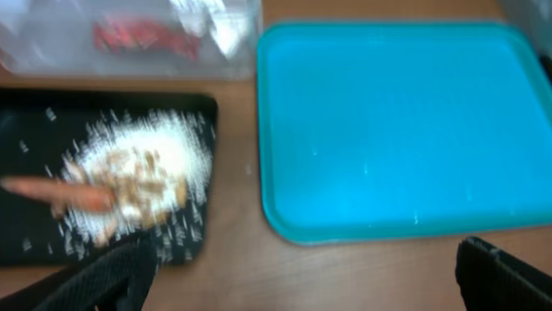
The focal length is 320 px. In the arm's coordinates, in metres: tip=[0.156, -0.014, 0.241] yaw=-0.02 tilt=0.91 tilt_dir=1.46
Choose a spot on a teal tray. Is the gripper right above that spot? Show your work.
Teal tray: pixel (420, 145)
Going straight down, the gripper lands at: (279, 275)
Gap right in the image ≈ 0.172 m
Gap up in the image ≈ 0.151 m
Image right, in the arm's axes = (cos(yaw), sin(yaw)) = (cos(-0.02), sin(-0.02)) = (1.000, -0.020)
Image up, in the arm's axes = (-sin(yaw), cos(yaw)) = (0.020, 1.000)
Move = gap right × image right + gap up × image up = 0.172 × (1.000, -0.020) + 0.151 × (0.020, 1.000) = (0.175, 0.148) m
Target = tip + move = (0.156, -0.014) + (0.175, 0.148) = (0.331, 0.134) m
Length of the move = √(0.175² + 0.148²) = 0.229 m
Lined up (within 0.02 m)? 0.229 ≥ 0.02, so no
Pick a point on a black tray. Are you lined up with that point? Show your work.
Black tray: pixel (26, 223)
Going straight down, the gripper lands at: (279, 275)
Gap right in the image ≈ -0.256 m
Gap up in the image ≈ 0.045 m
Image right, in the arm's axes = (cos(yaw), sin(yaw)) = (cos(-0.02), sin(-0.02)) = (1.000, -0.020)
Image up, in the arm's axes = (-sin(yaw), cos(yaw)) = (0.020, 1.000)
Move = gap right × image right + gap up × image up = -0.256 × (1.000, -0.020) + 0.045 × (0.020, 1.000) = (-0.255, 0.050) m
Target = tip + move = (0.156, -0.014) + (-0.255, 0.050) = (-0.099, 0.036) m
Length of the move = √((-0.255)² + 0.050²) = 0.260 m
Lined up (within 0.02 m)? 0.260 ≥ 0.02, so no
